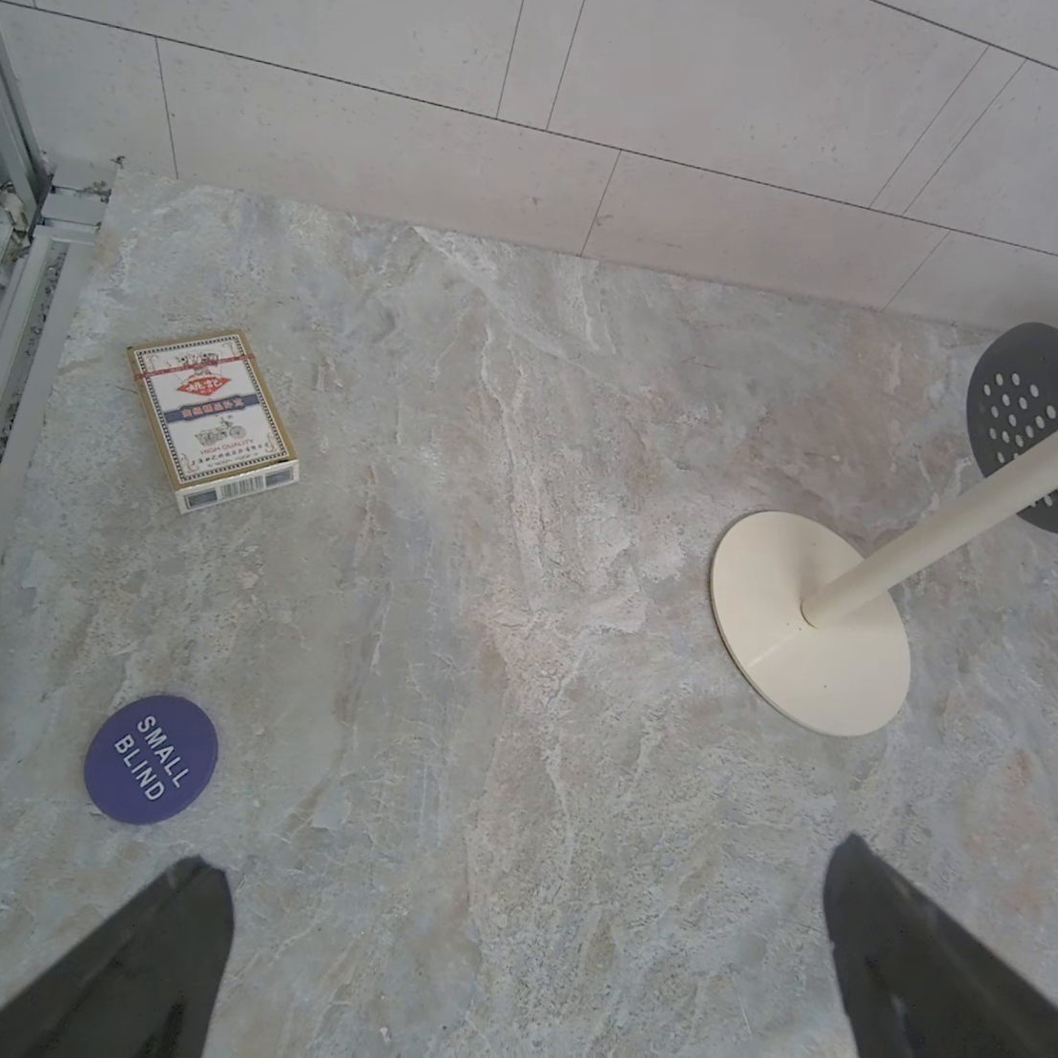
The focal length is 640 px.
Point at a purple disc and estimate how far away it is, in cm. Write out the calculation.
Location: (154, 745)
Edges: (110, 717), (193, 800)
Size in pixels = √((193 − 110)² + (800 − 717)²) = 117 px
Real size ≈ 4.7 cm
Distance = focal length × real size ÷ size in pixels = 640 × 4.7 ÷ 117 = 25.7 cm
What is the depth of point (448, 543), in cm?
35.0
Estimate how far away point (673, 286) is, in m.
0.524
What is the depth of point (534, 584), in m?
0.353
